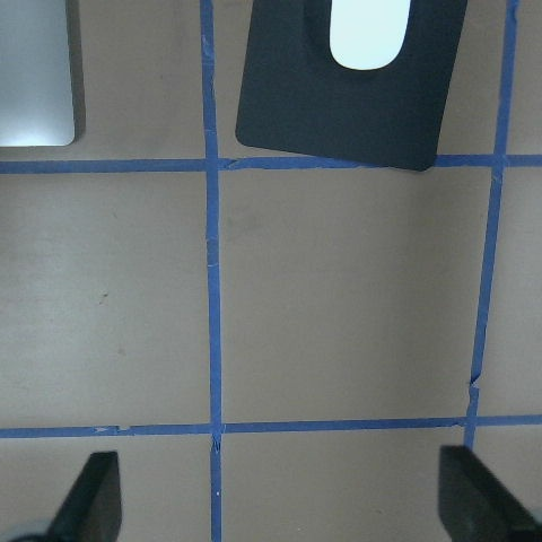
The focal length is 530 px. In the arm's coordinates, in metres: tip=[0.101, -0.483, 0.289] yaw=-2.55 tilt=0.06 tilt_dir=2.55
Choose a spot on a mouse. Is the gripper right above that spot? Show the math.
Mouse: pixel (368, 34)
Spot straight below the gripper: (243, 279)
Offset right in the image ≈ 0.099 m
Offset up in the image ≈ 0.191 m
Image right, in the arm's axes = (cos(yaw), sin(yaw)) = (cos(-2.55), sin(-2.55)) = (-0.830, -0.558)
Image up, in the arm's axes = (-sin(yaw), cos(yaw)) = (0.558, -0.830)
Move = offset right × image right + offset up × image up = 0.099 × (-0.830, -0.558) + 0.191 × (0.558, -0.830) = (0.024, -0.214) m
Target = tip + move = (0.101, -0.483) + (0.024, -0.214) = (0.125, -0.697) m
Length of the move = √(0.024² + (-0.214)²) = 0.215 m
Lined up (within 0.02 m)? 0.215 ≥ 0.02, so no
